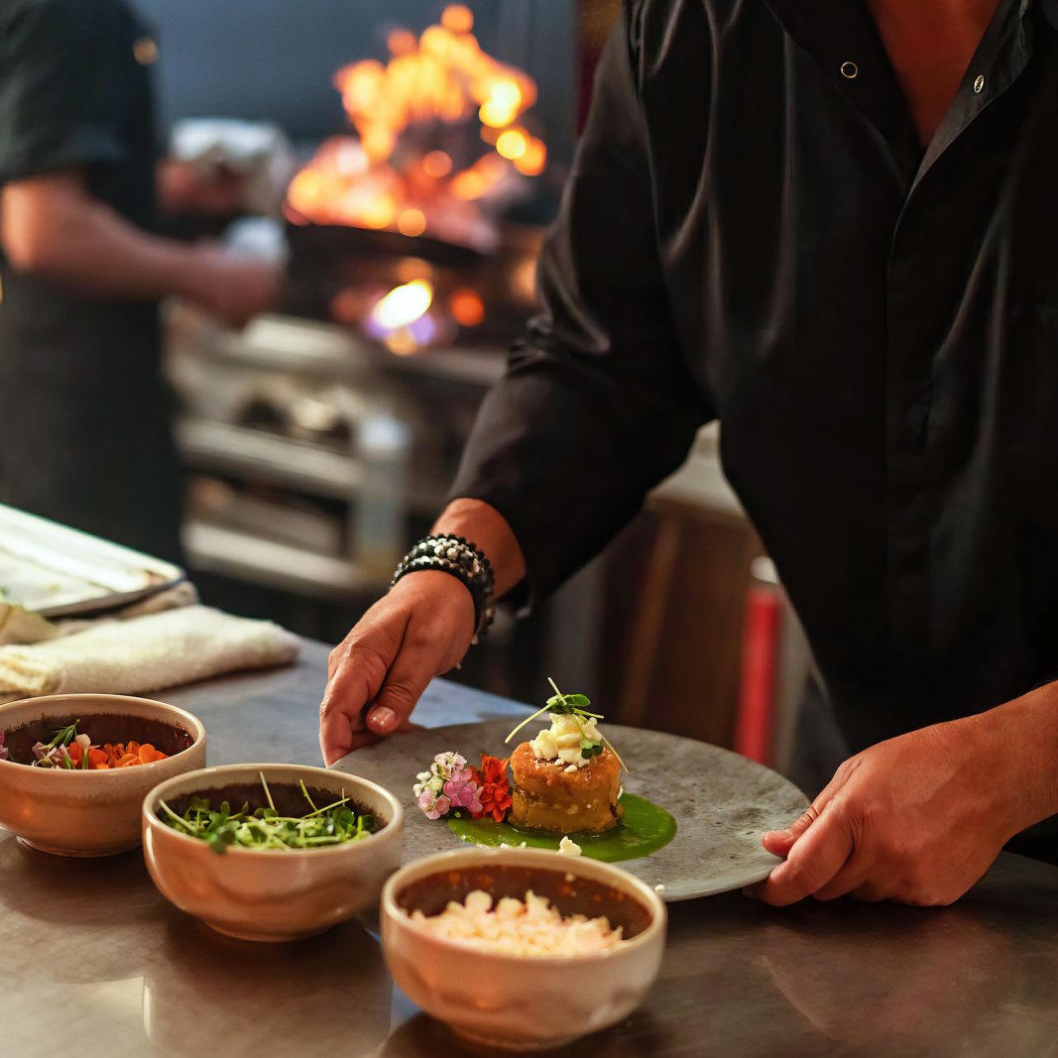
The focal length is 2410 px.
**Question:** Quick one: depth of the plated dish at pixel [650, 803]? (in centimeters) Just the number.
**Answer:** 142.0

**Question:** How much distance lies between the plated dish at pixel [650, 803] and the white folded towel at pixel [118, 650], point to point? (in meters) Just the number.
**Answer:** 0.391

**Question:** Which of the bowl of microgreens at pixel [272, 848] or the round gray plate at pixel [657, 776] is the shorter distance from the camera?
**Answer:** bowl of microgreens

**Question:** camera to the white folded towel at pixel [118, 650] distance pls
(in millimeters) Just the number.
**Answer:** 1600

